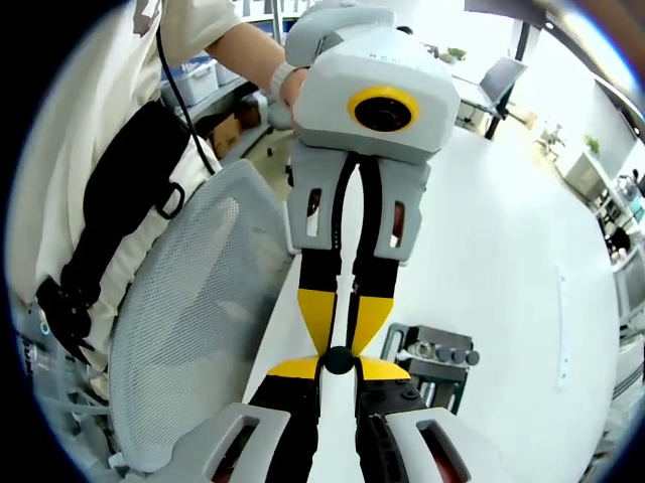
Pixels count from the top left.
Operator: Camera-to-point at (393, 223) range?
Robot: ~0.121 m.
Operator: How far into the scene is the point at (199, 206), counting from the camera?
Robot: ~0.214 m.
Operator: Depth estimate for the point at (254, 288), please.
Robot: ~0.309 m.
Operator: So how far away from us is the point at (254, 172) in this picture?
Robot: ~0.253 m.
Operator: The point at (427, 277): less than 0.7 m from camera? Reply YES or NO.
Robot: YES.
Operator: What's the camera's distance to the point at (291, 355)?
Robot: ~0.261 m.
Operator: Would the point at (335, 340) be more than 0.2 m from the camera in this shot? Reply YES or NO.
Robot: YES.
